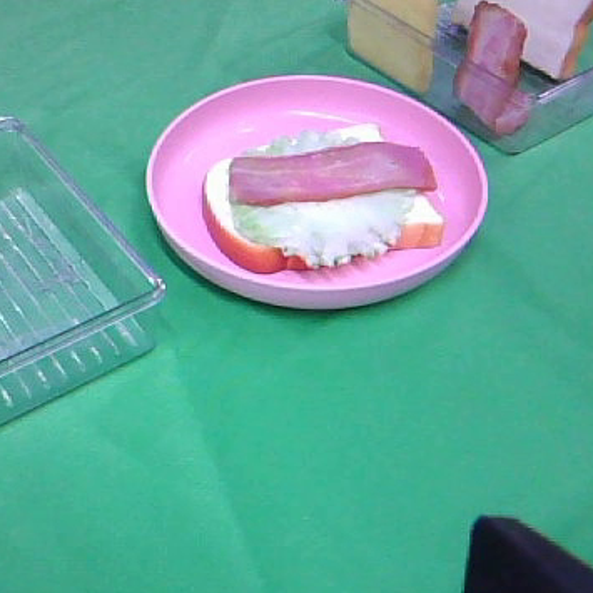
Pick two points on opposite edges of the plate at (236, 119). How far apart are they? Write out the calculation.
Real size ≈ 20.7 cm
Edge pixels: (147, 192), (486, 192)
Apparent size = 486 - 147 = 339 px
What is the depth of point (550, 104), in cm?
55.4
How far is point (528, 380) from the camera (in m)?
0.447
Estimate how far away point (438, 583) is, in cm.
37.4
